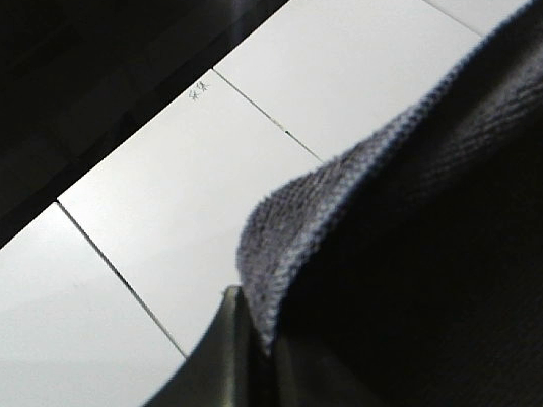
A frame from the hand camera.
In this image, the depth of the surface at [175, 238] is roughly 88cm.
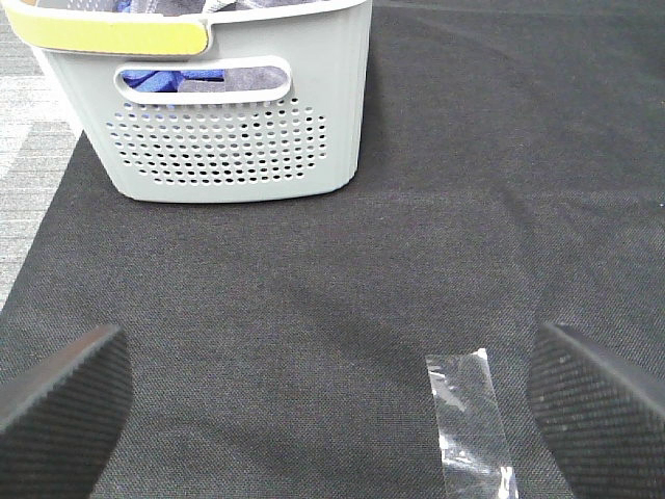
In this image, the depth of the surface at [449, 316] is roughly 39cm.
